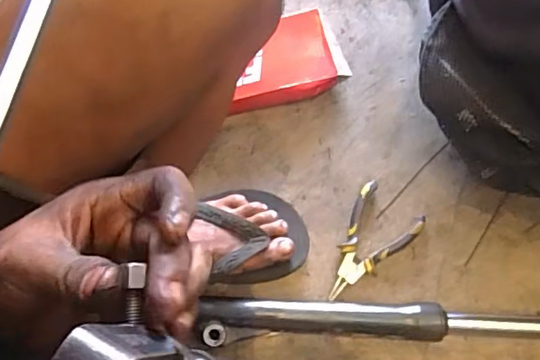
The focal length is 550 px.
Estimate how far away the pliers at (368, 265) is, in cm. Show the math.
Opposite edges: (374, 180), (329, 300)
Actual size parallel to the image plane ~ 15.0 cm
Size in the image = sqrt((374 - 329)**2 + (300 - 180)**2) = 128 px
Distance = focal length * actual size / size in the image = 550 * 15.0 / 128 = 64.5 cm
